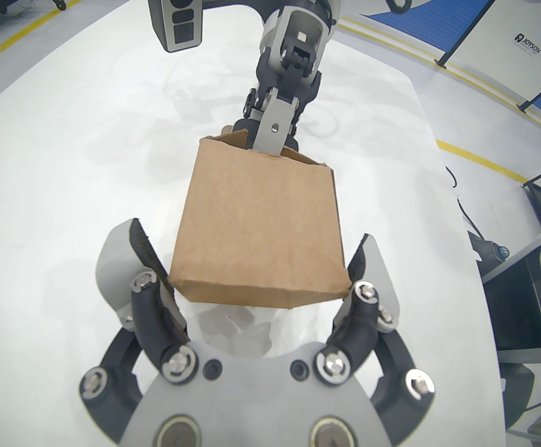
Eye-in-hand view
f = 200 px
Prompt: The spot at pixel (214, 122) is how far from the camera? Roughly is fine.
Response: 235 millimetres

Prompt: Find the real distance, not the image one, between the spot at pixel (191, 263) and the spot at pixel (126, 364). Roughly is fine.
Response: 43 millimetres

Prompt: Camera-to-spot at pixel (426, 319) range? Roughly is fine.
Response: 188 millimetres

